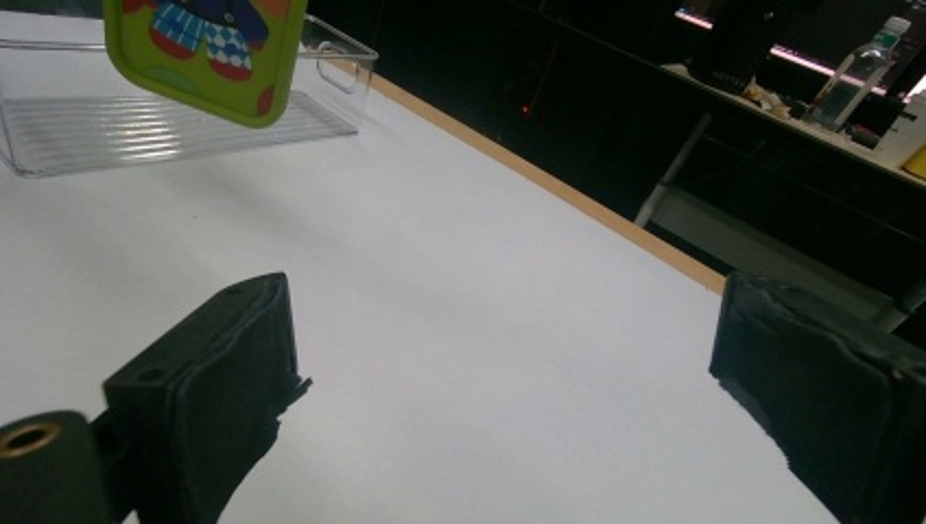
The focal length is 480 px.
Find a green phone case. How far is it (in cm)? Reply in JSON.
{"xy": [206, 51], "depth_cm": 20.4}
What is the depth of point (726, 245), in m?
1.628
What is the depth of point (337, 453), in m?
0.192
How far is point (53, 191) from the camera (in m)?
0.257
